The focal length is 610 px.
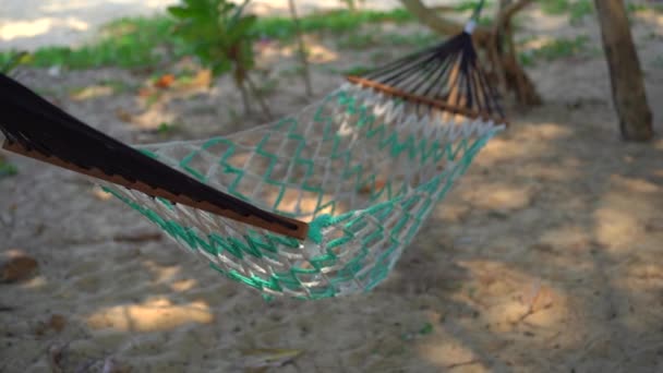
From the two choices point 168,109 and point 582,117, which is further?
point 168,109

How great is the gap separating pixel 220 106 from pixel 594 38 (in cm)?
250

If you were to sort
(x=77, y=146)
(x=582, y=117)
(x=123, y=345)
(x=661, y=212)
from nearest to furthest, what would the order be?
(x=77, y=146) → (x=123, y=345) → (x=661, y=212) → (x=582, y=117)

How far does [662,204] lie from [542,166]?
523 millimetres

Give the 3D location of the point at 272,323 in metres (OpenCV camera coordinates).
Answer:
(-0.16, 0.38, 1.68)

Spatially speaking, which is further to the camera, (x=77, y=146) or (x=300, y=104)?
(x=300, y=104)

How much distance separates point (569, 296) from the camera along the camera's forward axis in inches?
66.8

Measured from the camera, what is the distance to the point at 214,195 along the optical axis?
112 centimetres

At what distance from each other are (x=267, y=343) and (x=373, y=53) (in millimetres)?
2981

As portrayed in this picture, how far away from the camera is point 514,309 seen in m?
1.67

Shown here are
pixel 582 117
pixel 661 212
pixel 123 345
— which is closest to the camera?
pixel 123 345

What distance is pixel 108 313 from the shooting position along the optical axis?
5.57ft

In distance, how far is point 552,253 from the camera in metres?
1.91

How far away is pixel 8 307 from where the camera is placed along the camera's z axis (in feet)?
5.65

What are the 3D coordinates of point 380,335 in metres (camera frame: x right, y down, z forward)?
(0.13, 0.39, 1.61)

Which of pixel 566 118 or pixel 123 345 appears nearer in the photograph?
pixel 123 345

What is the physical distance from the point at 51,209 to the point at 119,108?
121 cm

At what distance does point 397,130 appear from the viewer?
218cm

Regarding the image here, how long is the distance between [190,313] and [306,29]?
11.7 ft

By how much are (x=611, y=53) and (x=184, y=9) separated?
1886 millimetres

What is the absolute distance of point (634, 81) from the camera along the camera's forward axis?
2559 mm

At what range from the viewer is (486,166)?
2592 mm

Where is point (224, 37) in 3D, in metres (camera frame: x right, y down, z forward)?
(-0.52, -0.72, 2.96)
